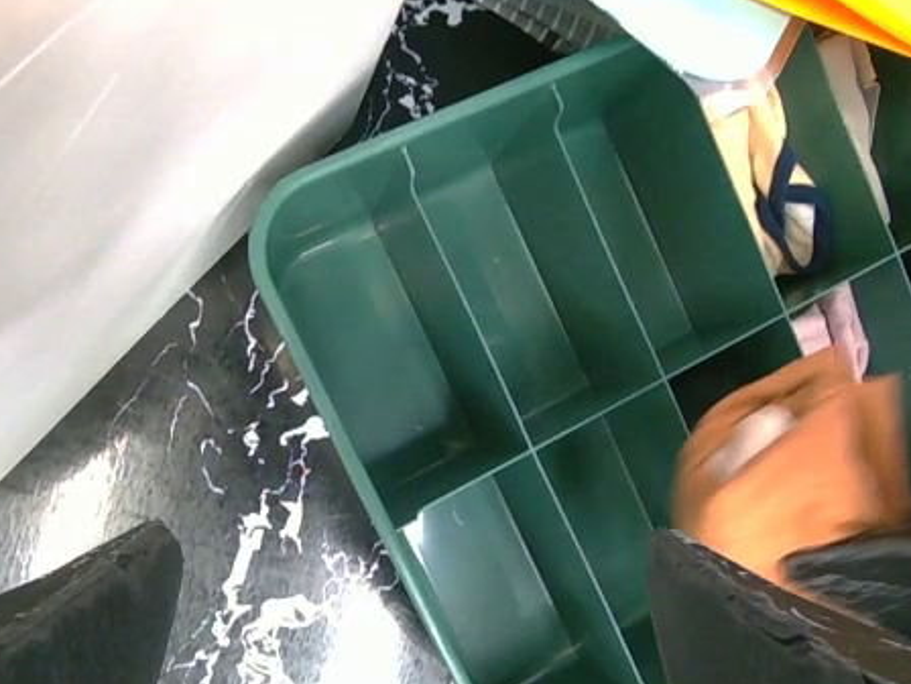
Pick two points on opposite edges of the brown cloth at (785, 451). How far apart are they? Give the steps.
Real span ≈ 5.6 cm
Edge pixels: (741, 389), (847, 536)
Span in pixels = √((847 − 741)² + (536 − 389)²) = 181 px
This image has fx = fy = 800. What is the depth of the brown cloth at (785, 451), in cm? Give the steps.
Depth = focal length × real span / span in pixels = 800 × 5.6 / 181 = 24.8 cm
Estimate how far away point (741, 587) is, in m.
0.109
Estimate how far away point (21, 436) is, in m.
0.279
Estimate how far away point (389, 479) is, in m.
0.341
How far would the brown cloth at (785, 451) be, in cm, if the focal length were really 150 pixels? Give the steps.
Depth = focal length × real span / span in pixels = 150 × 5.6 / 181 = 4.6 cm
